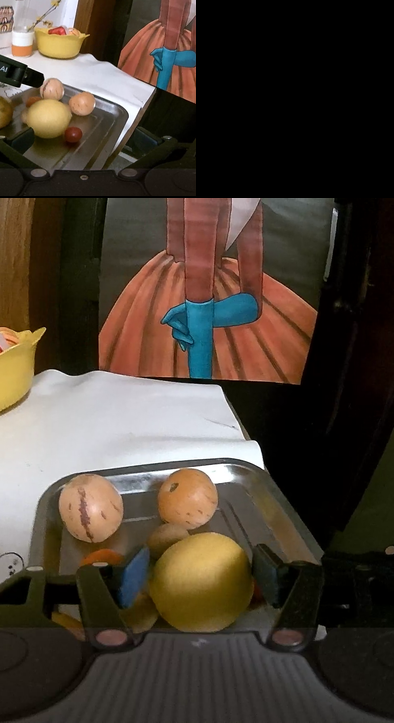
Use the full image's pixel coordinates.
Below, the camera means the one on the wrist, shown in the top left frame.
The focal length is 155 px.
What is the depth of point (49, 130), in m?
0.198
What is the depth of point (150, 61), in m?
0.753
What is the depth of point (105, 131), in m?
0.254
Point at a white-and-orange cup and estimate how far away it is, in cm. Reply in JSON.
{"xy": [21, 43], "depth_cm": 48.9}
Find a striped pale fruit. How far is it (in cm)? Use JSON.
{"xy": [52, 91], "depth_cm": 29.3}
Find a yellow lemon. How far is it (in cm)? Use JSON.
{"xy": [48, 118], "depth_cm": 19.7}
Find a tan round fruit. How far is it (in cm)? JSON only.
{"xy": [82, 103], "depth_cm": 26.3}
